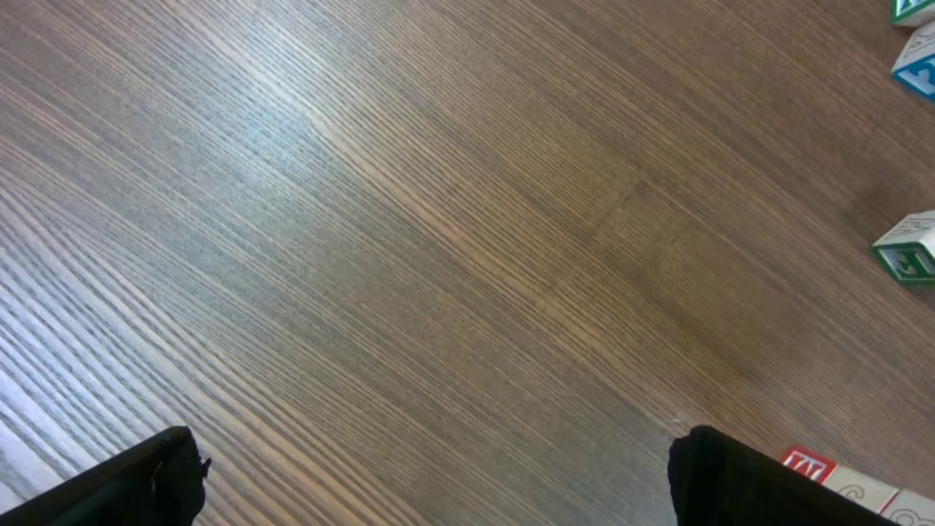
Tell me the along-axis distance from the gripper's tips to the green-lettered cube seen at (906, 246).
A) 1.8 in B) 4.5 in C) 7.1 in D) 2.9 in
C
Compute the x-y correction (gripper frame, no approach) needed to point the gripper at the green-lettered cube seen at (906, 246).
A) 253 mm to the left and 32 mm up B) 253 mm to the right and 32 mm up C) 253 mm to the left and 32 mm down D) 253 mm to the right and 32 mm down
D
